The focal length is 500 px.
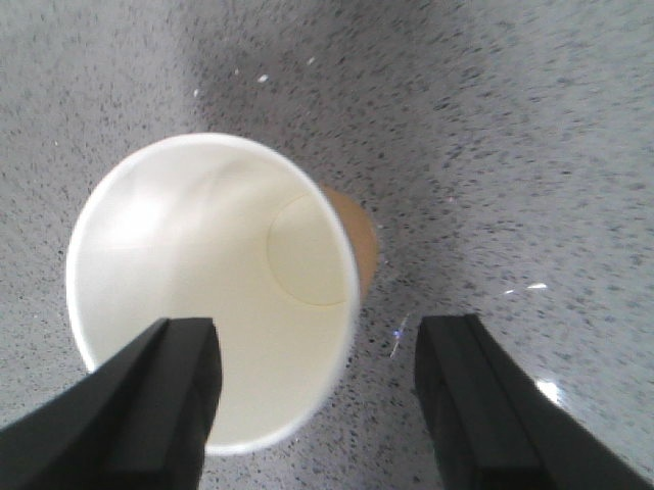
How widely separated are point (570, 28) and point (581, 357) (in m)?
0.148

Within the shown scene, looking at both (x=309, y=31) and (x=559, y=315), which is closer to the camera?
(x=559, y=315)

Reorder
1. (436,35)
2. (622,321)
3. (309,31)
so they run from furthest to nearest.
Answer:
(309,31), (436,35), (622,321)

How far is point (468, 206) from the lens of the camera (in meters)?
0.240

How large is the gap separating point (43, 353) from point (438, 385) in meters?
0.300

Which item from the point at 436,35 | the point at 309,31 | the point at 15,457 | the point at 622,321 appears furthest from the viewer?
the point at 309,31

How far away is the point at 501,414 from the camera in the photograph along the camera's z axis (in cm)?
7.8

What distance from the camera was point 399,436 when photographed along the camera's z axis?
25.2 cm

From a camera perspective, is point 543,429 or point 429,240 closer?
point 543,429

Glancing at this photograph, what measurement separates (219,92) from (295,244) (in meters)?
0.101

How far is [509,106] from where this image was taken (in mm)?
235

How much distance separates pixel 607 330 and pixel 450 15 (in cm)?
16.2

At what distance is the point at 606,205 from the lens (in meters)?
0.225

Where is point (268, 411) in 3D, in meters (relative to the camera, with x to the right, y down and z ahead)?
(-0.014, 0.056, 0.150)

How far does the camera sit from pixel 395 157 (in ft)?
0.816

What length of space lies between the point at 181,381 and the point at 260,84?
21.7 centimetres

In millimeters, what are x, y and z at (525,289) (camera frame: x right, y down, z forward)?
(96, 30, 234)

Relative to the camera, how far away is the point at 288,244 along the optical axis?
0.838ft

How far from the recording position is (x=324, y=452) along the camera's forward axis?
26.3 centimetres

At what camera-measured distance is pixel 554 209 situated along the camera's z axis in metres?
0.231

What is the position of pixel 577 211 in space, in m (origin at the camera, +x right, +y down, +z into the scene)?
(0.117, -0.006, 0.228)

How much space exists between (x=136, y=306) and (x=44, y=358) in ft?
0.647
